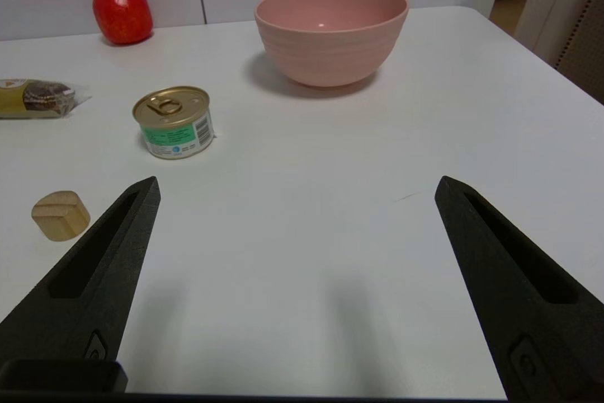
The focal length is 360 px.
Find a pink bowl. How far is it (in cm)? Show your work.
Pixel: (330, 40)
Opposite edges: (263, 43), (395, 43)
Apparent size = 395 - 263 = 132 px
Physical size ≈ 12.7 cm
Depth = focal length · physical size / apparent size = 360 · 12.7 / 132 = 34.6 cm
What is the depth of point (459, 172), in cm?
27.8
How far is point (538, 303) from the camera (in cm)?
7.0
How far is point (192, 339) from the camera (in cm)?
19.6
